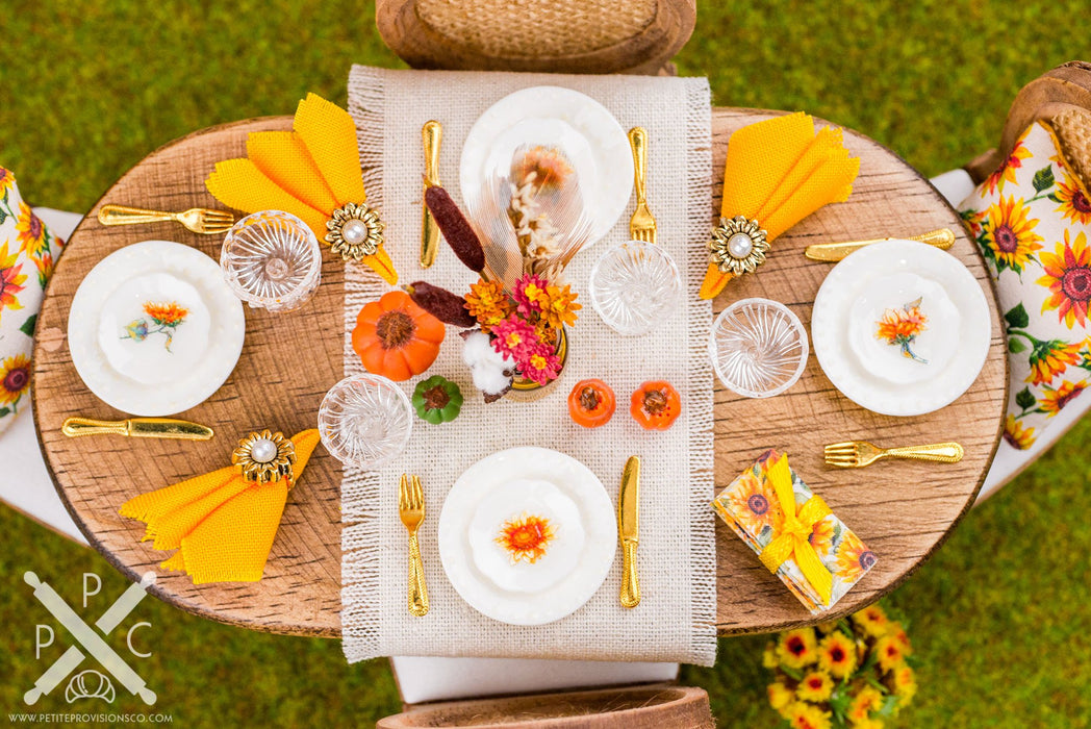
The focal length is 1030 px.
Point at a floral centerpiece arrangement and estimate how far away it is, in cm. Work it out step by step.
Position in the image: (513, 273)
Endpoints: (496, 400), (530, 149)
Size in pixels = √((530 − 496)² + (400 − 149)²) = 253 px
Real size ≈ 3.2 cm
Depth = focal length × real size / size in pixels = 1030 × 3.2 / 253 = 13.0 cm
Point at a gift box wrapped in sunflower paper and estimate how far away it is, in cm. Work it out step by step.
Position in the image: (793, 532)
Endpoints: (739, 476), (847, 589)
Size in pixels = √((847 − 739)² + (589 − 476)²) = 156 px
Real size ≈ 2.2 cm
Depth = focal length × real size / size in pixels = 1030 × 2.2 / 156 = 14.5 cm
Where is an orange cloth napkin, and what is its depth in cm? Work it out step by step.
Position in the image: (220, 519)
Endpoints: (152, 545), (318, 442)
Size in pixels = √((318 − 152)² + (545 − 442)²) = 195 px
Real size ≈ 2.7 cm
Depth = focal length × real size / size in pixels = 1030 × 2.7 / 195 = 14.3 cm
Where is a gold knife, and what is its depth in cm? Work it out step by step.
Position in the image: (630, 530)
Endpoints: (629, 607), (631, 456)
Size in pixels = √((631 − 629)² + (607 − 456)²) = 151 px
Real size ≈ 2.1 cm
Depth = focal length × real size / size in pixels = 1030 × 2.1 / 151 = 14.3 cm
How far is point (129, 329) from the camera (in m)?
0.148
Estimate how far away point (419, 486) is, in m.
0.147
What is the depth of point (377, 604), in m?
0.146
